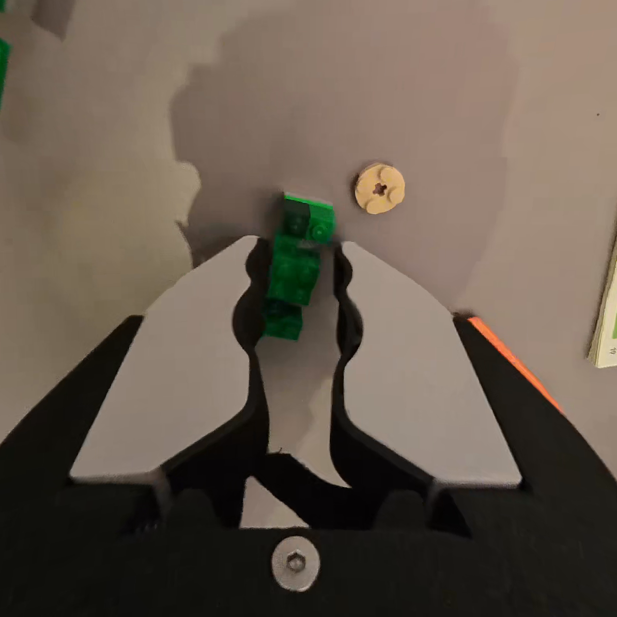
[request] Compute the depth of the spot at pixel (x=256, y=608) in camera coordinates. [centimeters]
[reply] 4.9 centimetres.
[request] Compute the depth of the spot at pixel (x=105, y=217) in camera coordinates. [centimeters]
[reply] 13.6 centimetres.
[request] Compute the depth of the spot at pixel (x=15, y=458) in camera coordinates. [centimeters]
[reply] 6.6 centimetres.
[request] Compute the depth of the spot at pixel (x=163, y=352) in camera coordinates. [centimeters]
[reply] 8.4 centimetres.
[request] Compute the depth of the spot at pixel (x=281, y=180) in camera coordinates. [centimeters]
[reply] 13.1 centimetres.
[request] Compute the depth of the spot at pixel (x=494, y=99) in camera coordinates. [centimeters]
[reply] 12.0 centimetres.
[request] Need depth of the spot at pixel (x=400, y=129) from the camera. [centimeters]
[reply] 12.3 centimetres.
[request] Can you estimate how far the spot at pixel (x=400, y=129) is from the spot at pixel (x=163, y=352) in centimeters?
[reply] 9.4 centimetres.
